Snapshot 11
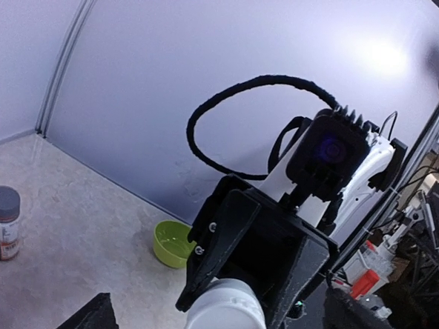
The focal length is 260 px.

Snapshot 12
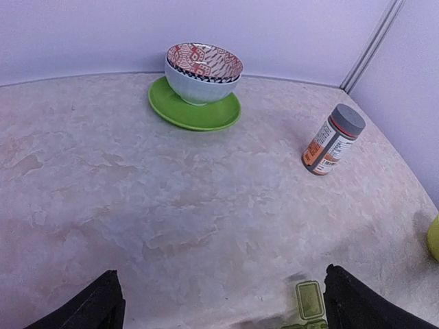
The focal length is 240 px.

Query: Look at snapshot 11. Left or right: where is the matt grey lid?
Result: left
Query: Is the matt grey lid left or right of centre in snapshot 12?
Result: right
